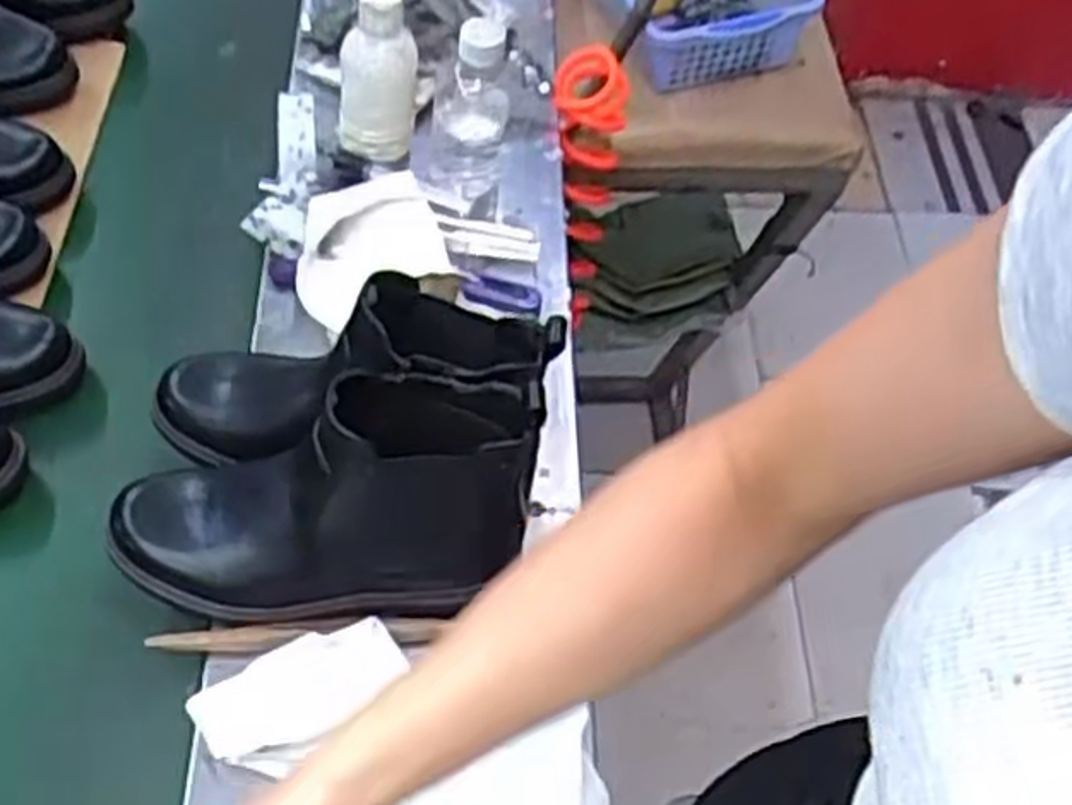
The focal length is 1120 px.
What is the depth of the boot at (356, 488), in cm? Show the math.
Edge pixels: (111, 505), (530, 491)
Physical span: about 23.6 cm
Span in pixels = sqrt((530 - 111)^2 + (505 - 491)^2) = 419 px
Distance = focal length * physical span / span in pixels = 1120 * 23.6 / 419 = 63.1 cm
